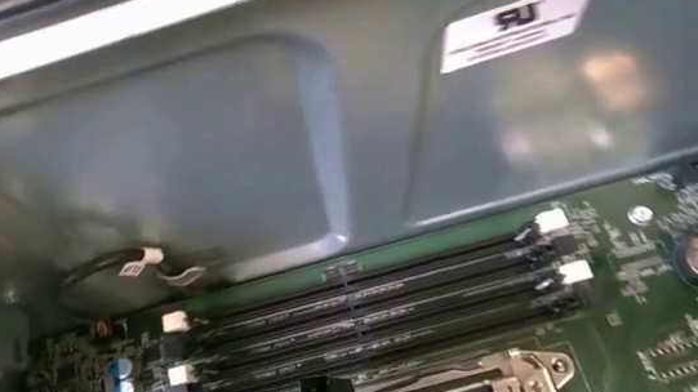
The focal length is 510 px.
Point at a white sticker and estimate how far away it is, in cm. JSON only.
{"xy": [527, 22], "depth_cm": 10.5}
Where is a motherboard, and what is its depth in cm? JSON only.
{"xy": [533, 330], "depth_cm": 18.9}
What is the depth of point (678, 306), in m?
0.185
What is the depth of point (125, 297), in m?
0.199
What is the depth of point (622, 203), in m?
0.200
